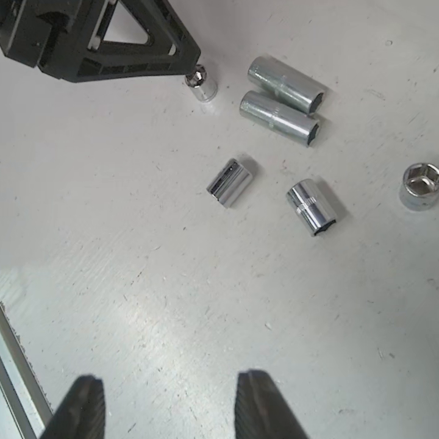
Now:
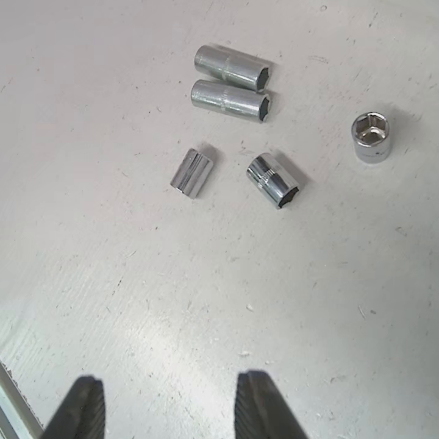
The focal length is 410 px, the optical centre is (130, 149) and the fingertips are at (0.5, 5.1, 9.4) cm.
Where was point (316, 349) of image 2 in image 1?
[328, 379]
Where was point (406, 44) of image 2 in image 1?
out of view
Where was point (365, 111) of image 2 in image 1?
[419, 159]
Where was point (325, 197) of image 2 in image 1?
[361, 234]
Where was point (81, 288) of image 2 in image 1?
[100, 271]
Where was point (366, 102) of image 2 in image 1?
[418, 148]
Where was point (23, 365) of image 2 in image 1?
[32, 333]
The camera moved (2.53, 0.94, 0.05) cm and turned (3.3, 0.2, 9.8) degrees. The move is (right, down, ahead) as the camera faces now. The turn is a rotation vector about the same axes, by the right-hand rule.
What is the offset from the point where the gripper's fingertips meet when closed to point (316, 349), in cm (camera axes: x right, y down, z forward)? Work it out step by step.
Same point in image 1: (328, 379)
Lens distortion: small
With the camera's turn undone = (328, 379) rotated by (-3.3, -0.2, -9.8) degrees = (372, 372)
Parallax in x = 372 − 316 = 56 px
Pixels from centre = 372 − 130 = 242 px
Depth = (focal length × move right − pixels from centre × move ahead) / parallax = (410 × 2.53 − 242 × 0.05) / 56 = (1037.3 − 12.1) / 56 = 1025.2 / 56 = 18.3 cm
Right of the camera ≈ 8.3 cm
Down from the camera ≈ 8.4 cm
Offset = (right, down, depth) − fingertips = (8.3, 8.4, 18.3) − (0.5, 5.1, 9.4) = (7.8, 3.3, 8.9) cm
Between the fingers? no
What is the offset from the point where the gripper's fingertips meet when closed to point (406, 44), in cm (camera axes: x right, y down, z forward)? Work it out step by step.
Same point in image 1: out of view, so can't triangulate
Depth ≈ 21.2 cm
Right of the camera ≈ 14.2 cm
Down from the camera ≈ -5.1 cm
Offset = (right, down, depth) − fingertips = (14.2, -5.1, 21.2) − (0.5, 5.1, 9.4) = (13.7, -10.2, 11.8) cm
Between the fingers? no
